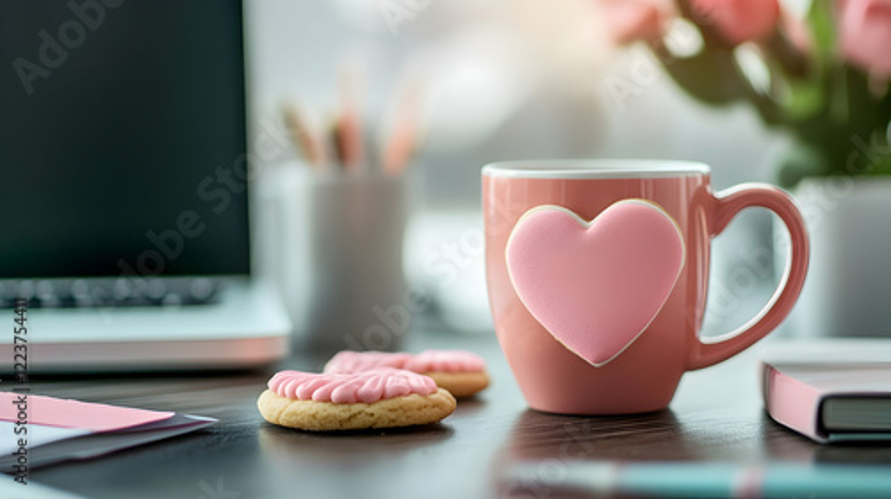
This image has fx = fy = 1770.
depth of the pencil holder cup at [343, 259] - 0.909 m
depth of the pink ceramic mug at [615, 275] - 0.665 m
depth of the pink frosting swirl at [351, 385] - 0.665 m
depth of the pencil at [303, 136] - 0.916 m
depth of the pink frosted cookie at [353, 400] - 0.664 m
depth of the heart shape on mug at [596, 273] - 0.666 m
